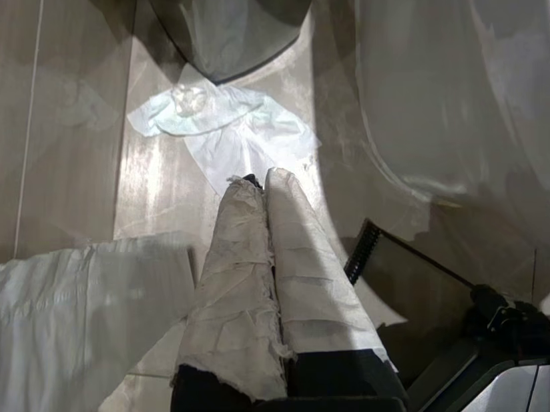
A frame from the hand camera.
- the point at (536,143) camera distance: 276 millimetres.
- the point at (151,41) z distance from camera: 648 millimetres.
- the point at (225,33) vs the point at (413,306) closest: The point at (225,33).
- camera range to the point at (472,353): 456 millimetres.
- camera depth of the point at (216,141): 650 millimetres.
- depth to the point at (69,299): 210 millimetres.
